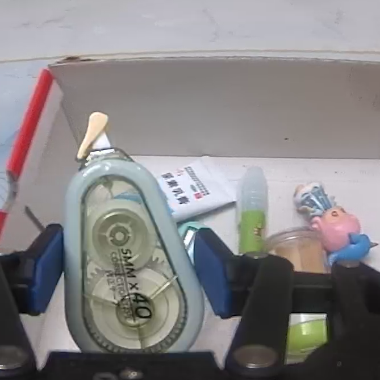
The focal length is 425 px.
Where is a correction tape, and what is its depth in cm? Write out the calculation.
Position in the image: (132, 249)
Edges: (64, 233), (177, 232)
Span in the image = √((177 - 64)² + (233 - 232)²) = 113 px
Actual span ≈ 3.7 cm
Depth = focal length · actual span / span in the image = 425 · 3.7 / 113 = 13.9 cm
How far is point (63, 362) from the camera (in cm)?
5.6
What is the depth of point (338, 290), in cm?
7.7
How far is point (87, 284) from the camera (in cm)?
12.8
